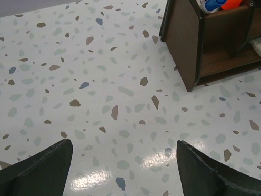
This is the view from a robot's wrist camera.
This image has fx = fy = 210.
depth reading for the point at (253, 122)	34.6 centimeters
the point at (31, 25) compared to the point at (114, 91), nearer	The point at (114, 91)
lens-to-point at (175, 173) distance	31.3 centimeters
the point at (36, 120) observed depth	35.5 centimeters
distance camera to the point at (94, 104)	36.5 centimeters
